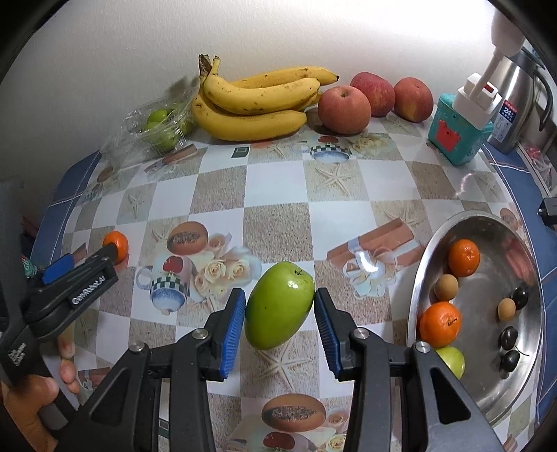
The checked oilcloth bench at (x=275, y=222) vs the oval green fruit at (x=279, y=306): is the first one nearer the camera? True or false? false
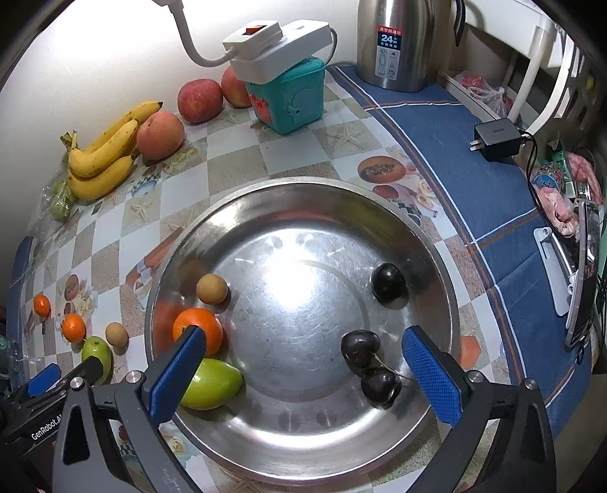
Pixel (x=302, y=385) vs the green fruit at (x=213, y=384): is the first one nearer the camera? True or false? false
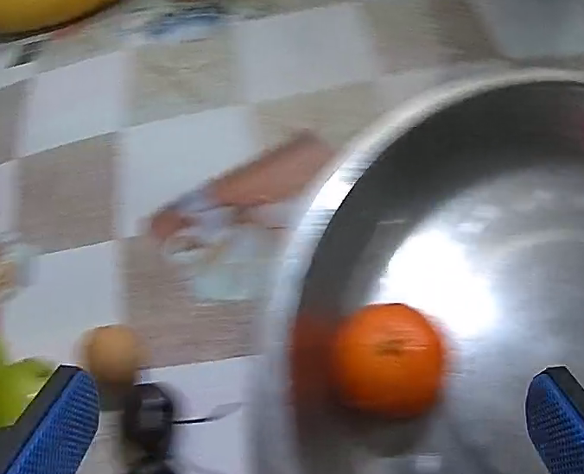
Pixel (x=358, y=110) vs pixel (x=183, y=339): is the first one nearer the camera? True or false? false
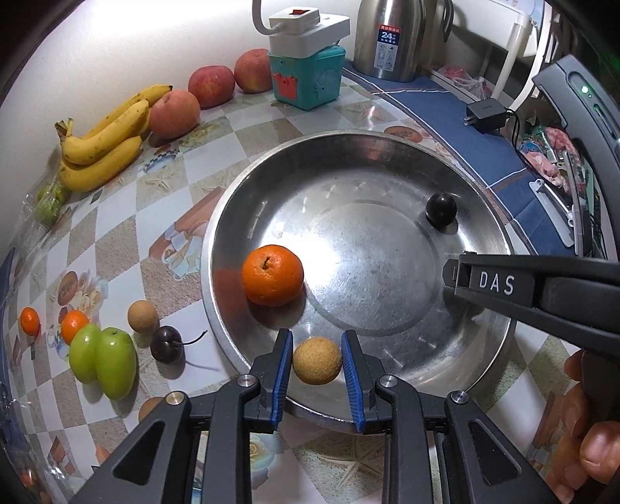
The steel basin at (x=387, y=154) vs the cherry at (x=167, y=342): is the first one nearer the camera? True or false? false
